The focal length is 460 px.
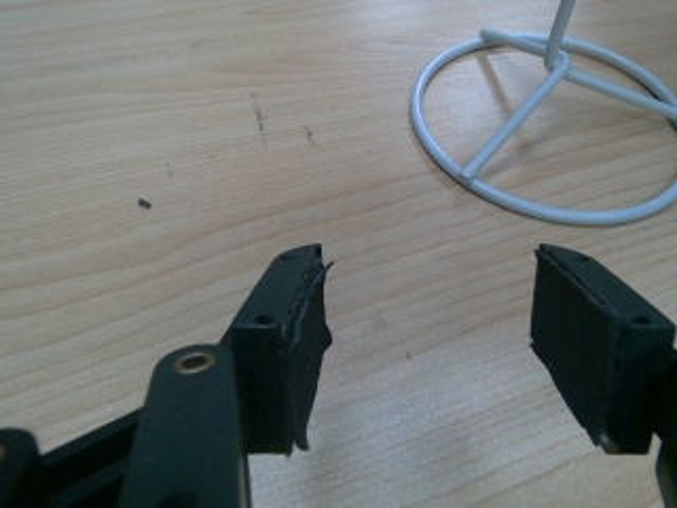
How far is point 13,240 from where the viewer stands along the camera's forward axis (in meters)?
0.190

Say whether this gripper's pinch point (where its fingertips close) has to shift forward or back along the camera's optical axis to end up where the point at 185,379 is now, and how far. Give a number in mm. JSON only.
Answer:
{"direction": "back", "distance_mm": 45}

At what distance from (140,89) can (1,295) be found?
0.121m

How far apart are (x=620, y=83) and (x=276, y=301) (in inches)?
9.65

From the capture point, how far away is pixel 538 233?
0.588 feet

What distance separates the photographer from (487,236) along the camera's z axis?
0.590 ft

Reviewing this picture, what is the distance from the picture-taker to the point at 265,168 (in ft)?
0.679

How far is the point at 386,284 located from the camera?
0.170 meters

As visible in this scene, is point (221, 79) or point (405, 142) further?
point (221, 79)

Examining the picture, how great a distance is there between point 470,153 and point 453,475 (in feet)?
0.448

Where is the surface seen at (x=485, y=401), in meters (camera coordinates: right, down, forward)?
(0.047, 0.047, 0.143)

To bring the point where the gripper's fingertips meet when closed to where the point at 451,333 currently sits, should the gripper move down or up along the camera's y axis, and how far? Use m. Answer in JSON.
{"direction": "down", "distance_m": 0.026}

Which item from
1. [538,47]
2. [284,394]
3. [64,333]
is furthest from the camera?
[538,47]

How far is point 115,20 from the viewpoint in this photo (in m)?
0.284

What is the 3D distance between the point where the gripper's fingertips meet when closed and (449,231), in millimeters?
77

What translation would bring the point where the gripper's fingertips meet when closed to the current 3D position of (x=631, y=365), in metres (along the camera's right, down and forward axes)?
(0.025, 0.015, -0.043)

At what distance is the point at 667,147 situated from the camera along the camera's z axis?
20.5 centimetres

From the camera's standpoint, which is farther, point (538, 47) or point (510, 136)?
point (538, 47)

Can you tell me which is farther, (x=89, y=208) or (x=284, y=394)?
(x=89, y=208)

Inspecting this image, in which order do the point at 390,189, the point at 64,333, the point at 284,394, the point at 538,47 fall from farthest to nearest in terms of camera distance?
the point at 538,47
the point at 390,189
the point at 64,333
the point at 284,394

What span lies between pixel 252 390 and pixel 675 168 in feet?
0.712

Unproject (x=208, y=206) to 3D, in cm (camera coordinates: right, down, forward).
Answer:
(-5.3, -2.0, 19.6)

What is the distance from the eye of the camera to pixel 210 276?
0.176 m

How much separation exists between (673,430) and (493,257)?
0.114 metres

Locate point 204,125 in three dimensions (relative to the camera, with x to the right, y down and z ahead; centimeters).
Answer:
(-6.3, -6.1, 22.6)

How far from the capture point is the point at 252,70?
0.250m

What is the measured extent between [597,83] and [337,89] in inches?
4.97
